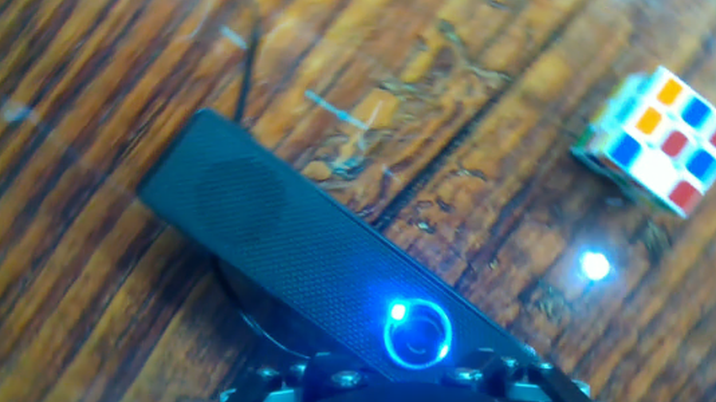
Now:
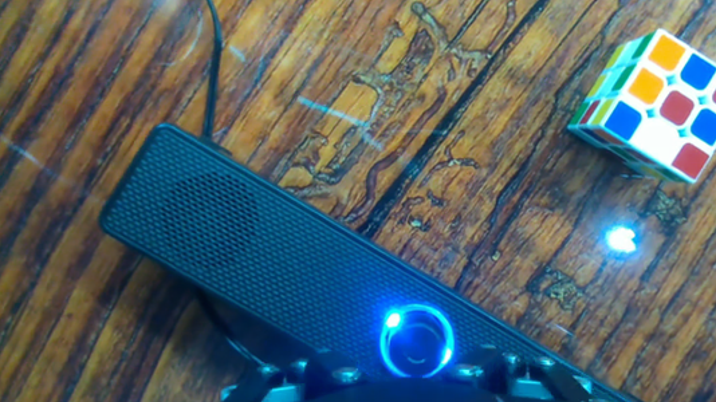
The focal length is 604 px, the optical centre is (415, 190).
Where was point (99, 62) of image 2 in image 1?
[140, 44]
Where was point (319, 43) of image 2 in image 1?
[350, 49]
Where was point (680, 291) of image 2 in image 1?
[659, 316]
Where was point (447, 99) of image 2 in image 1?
[463, 113]
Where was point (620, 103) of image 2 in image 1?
[623, 134]
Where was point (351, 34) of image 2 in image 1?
[380, 43]
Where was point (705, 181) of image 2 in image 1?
[694, 216]
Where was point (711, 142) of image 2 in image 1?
[704, 180]
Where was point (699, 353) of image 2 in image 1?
[669, 376]
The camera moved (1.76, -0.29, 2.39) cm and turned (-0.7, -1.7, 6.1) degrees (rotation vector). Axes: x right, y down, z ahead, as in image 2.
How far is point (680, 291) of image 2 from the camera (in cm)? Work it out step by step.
In image 1: (659, 316)
Lens distortion: small
With the camera's turn undone = (659, 316) rotated by (0.7, 1.7, -6.1) degrees = (691, 282)
Shift in x = 691 - 680 = 11 px
Pixels from centre = 691 - 415 = 276 px
Depth = (focal length × move right - pixels from centre × move ahead) / shift = (604 × 1.76 - 276 × 2.39) / 11 = (1063.04 - 659.64) / 11 = 403.4 / 11 = 36.7 cm
